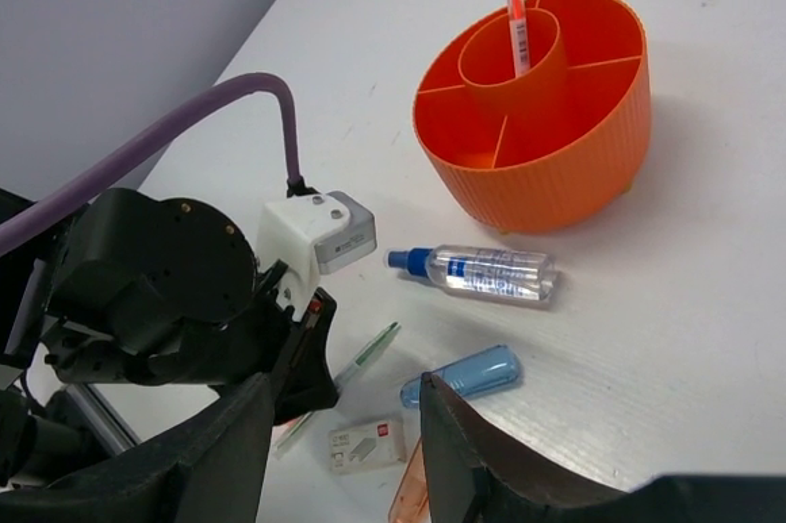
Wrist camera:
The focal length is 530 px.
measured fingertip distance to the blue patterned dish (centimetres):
Not found.
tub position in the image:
536,119
